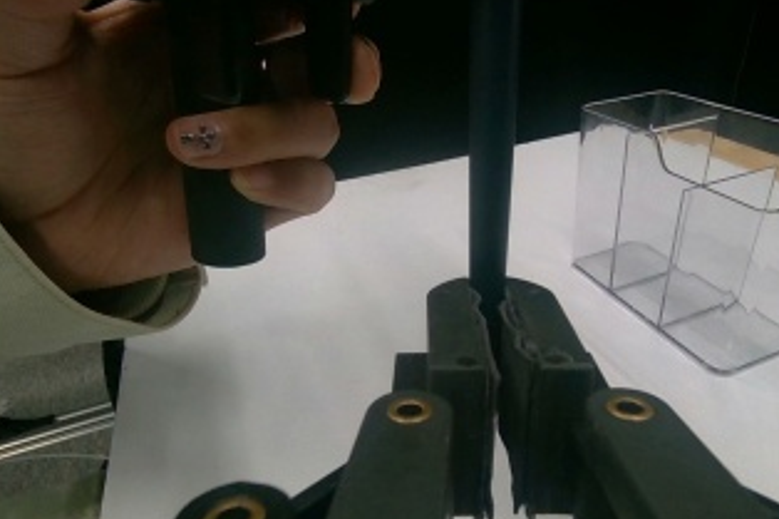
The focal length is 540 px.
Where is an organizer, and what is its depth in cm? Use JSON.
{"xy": [718, 227], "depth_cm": 23.0}
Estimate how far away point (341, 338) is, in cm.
30.3
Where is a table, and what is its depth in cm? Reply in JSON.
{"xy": [323, 329], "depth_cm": 31.2}
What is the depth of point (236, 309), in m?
0.335
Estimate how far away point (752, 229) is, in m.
0.216
